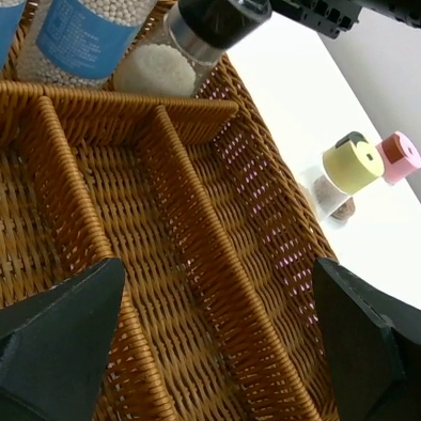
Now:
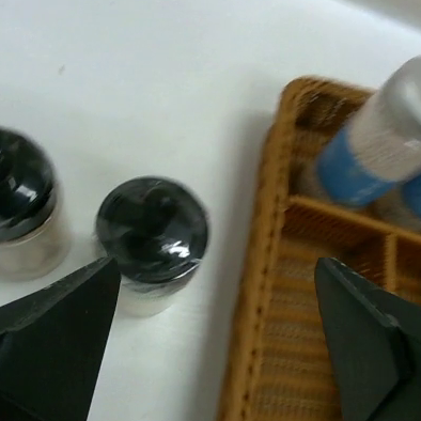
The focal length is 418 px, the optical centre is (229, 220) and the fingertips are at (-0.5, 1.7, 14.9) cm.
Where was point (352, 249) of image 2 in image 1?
[10, 141]
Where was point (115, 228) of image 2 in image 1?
out of view
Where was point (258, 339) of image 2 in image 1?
out of view
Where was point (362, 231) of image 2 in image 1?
[7, 103]
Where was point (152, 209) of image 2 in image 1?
out of view
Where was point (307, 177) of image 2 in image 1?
out of view
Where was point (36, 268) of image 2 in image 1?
out of view
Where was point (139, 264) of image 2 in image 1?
out of view
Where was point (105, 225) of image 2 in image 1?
out of view
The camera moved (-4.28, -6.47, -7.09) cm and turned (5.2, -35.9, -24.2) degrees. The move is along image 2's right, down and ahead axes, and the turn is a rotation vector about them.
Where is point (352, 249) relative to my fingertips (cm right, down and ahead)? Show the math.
Match in image 1: (10, 141)
Lens distortion: small
Corrected for the turn = (10, 141) rotated by (-5.2, 35.9, 24.2) degrees = (322, 163)
Shift in y = 163 − 249 = -86 px
Pixels from centre = 163 − 220 = -57 px
Depth = (focal length × move down − pixels from centre × move ahead) / shift = (418 × (-6.47) − (-57) × (-7.09)) / (-86) = (-2704.46 − 404.13) / (-86) = -3108.59 / (-86) = 36.1 cm
Right of the camera = (x − centre x) × depth / focal length = (352 − 229) × 36.1 / 418 = 10.6 cm
Down from the camera = (y − centre y) × depth / focal length = (249 − 220) × 36.1 / 418 = 2.5 cm
From the fingertips = (right, down, depth) − fingertips = (10.6, 2.5, 36.1) − (-0.5, 1.7, 14.9) = (11.1, 0.8, 21.2) cm
Between the fingers? no
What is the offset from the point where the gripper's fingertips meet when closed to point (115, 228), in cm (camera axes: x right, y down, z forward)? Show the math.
Match in image 1: out of view, so can't triangulate
Depth by eye ≈ 21.4 cm
Right of the camera = (x − centre x) × depth / focal length = (115 − 229) × 21.4 / 418 = -5.8 cm
Down from the camera = (y − centre y) × depth / focal length = (228 − 220) × 21.4 / 418 = 0.4 cm
From the fingertips = (right, down, depth) − fingertips = (-5.8, 0.4, 21.4) − (-0.5, 1.7, 14.9) = (-5.3, -1.3, 6.5) cm
Between the fingers? no
